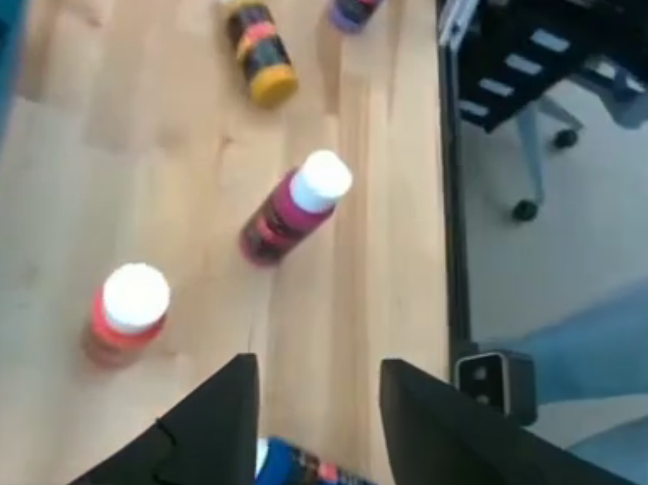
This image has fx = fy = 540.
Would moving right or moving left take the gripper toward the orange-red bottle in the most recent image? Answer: left
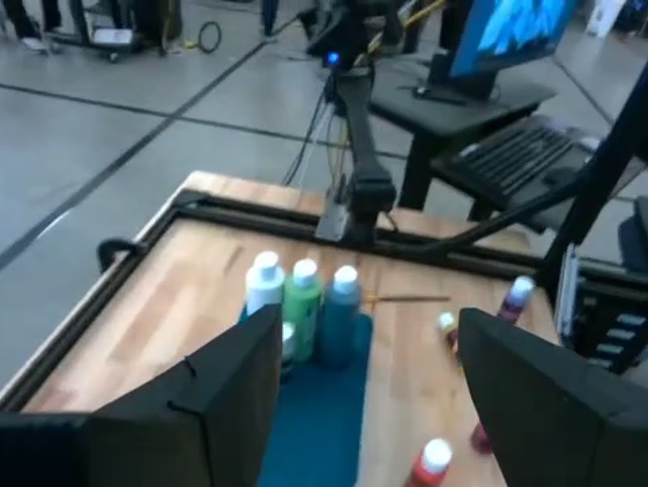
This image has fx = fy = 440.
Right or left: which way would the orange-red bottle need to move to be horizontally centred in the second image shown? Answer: left
